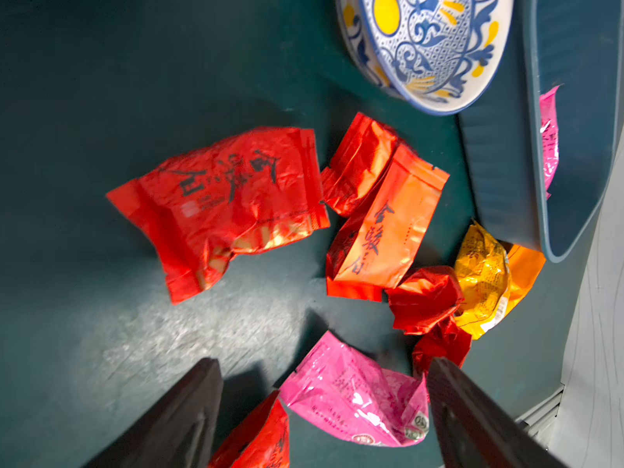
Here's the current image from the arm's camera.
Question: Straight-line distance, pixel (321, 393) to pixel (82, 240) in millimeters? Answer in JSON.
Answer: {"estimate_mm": 155}

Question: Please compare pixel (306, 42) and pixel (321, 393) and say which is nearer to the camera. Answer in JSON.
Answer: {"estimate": "pixel (306, 42)"}

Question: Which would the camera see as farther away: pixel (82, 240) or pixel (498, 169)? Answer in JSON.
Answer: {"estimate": "pixel (498, 169)"}

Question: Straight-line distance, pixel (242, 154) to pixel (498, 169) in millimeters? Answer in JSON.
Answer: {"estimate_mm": 196}

